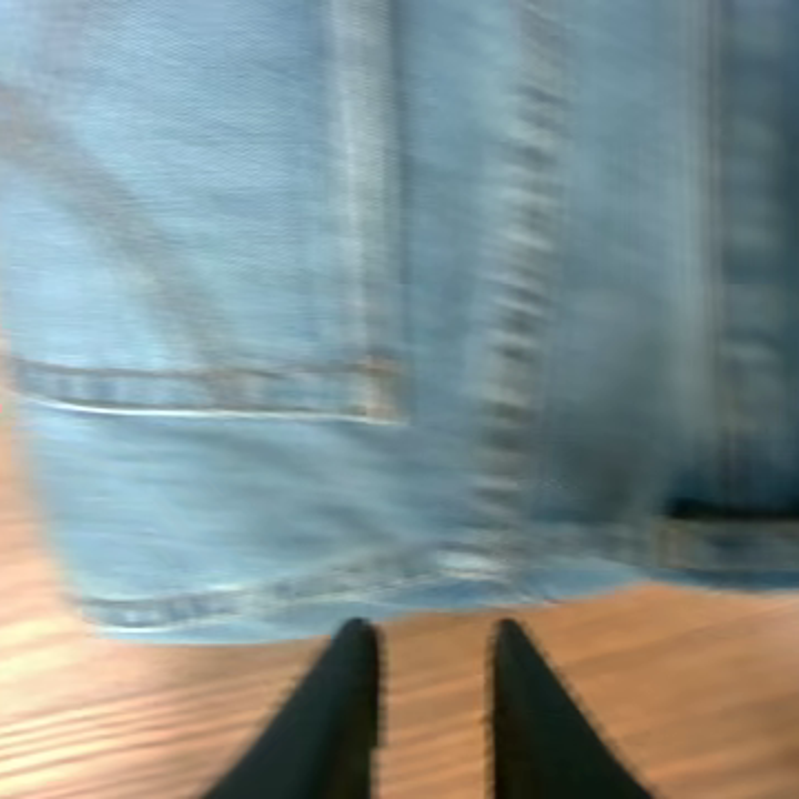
**Question:** To place a caption next to the stitched back pocket inside the gap between the stitched back pocket and the gripper, should it sit to the right or left of the stitched back pocket? Answer in JSON.
**Answer:** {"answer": "right"}

**Question:** Which side of the stitched back pocket is its far side from the gripper, left or right, as the camera sees it? Answer in JSON.
**Answer:** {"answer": "left"}

